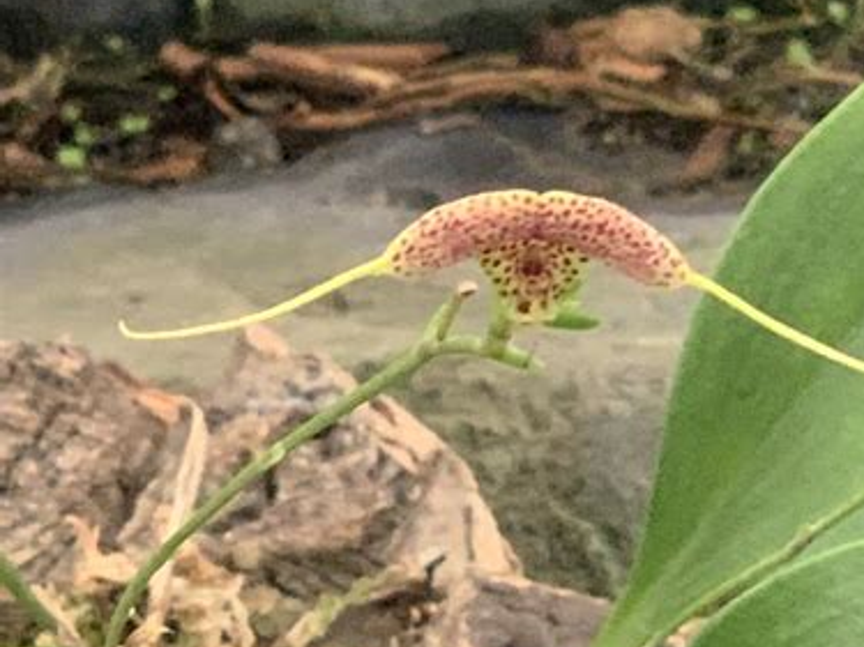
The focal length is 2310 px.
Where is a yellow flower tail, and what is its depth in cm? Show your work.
Pixel: (268, 311)
Opposite edges: (130, 339), (390, 268)
Size in pixels = sqrt((390 - 130)^2 + (339 - 268)^2) = 270 px
Actual size: about 2.4 cm
Depth = focal length * actual size / size in pixels = 2310 * 2.4 / 270 = 20.5 cm
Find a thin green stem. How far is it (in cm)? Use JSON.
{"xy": [309, 434], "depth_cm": 22.6}
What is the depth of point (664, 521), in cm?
25.2
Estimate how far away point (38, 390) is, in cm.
32.1
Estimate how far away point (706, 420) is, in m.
0.248
